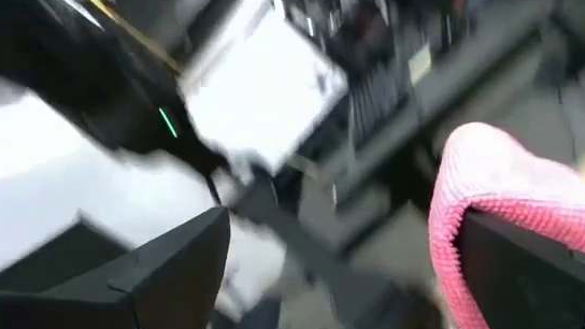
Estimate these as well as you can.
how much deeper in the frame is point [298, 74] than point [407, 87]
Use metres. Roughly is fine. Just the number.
1.8
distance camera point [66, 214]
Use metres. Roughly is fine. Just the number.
2.6
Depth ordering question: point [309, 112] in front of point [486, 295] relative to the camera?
no
